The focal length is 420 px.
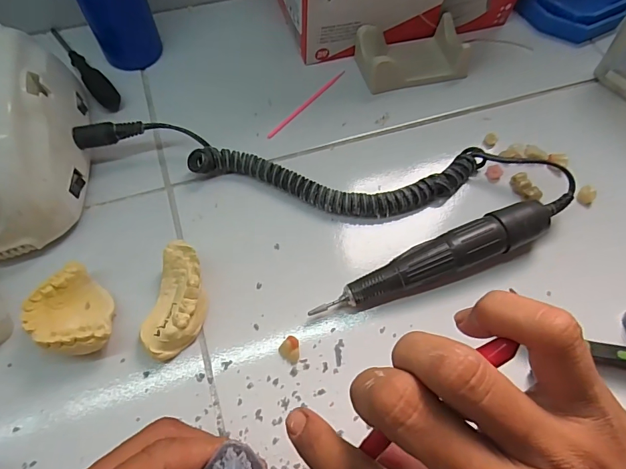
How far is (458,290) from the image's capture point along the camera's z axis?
11.38 inches

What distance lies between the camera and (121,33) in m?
0.336

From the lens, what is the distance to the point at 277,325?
0.896ft

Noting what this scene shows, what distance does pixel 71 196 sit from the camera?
0.929 ft

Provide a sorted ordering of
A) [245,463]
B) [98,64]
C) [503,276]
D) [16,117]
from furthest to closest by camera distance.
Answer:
[98,64]
[503,276]
[16,117]
[245,463]

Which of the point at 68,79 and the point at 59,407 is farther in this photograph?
the point at 68,79

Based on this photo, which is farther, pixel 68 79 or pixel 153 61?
pixel 153 61

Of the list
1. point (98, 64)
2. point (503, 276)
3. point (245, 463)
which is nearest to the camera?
point (245, 463)

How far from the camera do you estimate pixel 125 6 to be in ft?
1.067

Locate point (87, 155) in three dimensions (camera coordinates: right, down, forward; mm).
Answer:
(-167, -58, 310)

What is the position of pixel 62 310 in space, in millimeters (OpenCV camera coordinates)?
(-155, 47, 259)

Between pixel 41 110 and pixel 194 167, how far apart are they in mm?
99

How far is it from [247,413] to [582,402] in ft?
0.580

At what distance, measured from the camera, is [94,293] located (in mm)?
270

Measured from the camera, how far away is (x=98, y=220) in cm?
30.2

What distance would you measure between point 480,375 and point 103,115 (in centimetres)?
33.0

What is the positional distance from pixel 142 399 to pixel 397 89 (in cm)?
30.1

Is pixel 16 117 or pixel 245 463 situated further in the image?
pixel 16 117

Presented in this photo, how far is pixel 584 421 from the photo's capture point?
5.67 inches

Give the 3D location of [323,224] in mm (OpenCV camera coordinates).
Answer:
(8, -8, 303)

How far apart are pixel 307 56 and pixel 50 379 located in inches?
12.00

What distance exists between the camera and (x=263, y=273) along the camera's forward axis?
0.288 m

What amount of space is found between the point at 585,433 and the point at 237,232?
0.226 m
